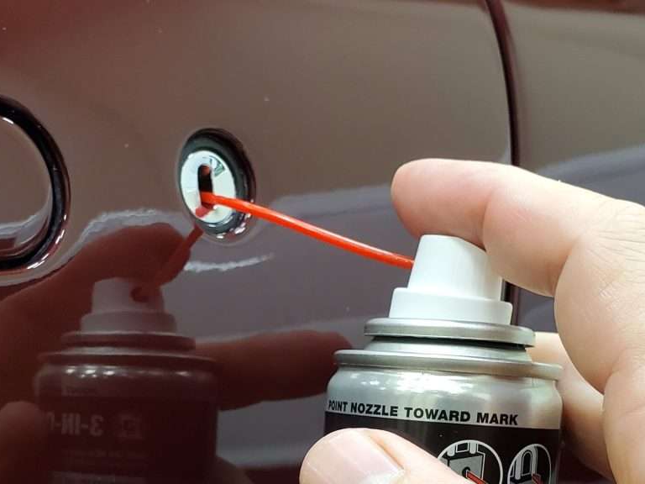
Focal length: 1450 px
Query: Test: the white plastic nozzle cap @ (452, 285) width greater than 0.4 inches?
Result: yes
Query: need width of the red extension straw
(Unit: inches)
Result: approximately 0.1 inches
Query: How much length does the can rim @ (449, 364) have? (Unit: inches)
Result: approximately 1.8 inches
